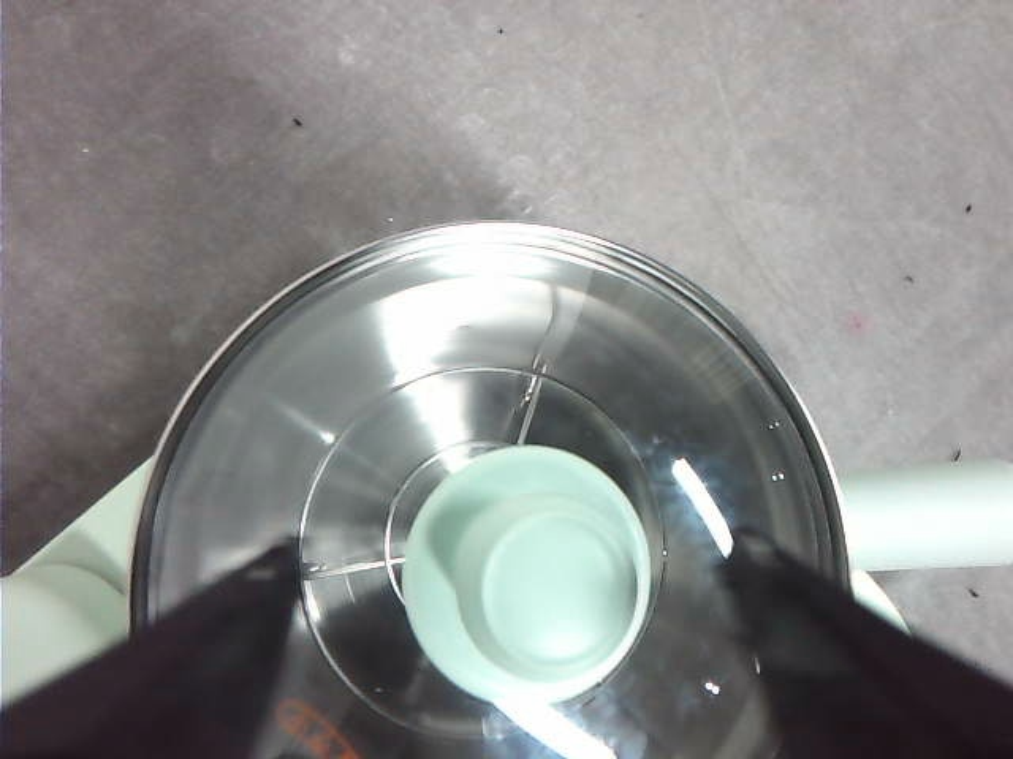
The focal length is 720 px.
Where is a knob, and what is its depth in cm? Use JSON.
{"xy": [526, 571], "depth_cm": 11.7}
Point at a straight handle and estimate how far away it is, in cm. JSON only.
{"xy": [934, 513], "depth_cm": 20.3}
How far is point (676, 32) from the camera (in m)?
0.348
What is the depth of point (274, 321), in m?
0.154
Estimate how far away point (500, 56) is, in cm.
33.3
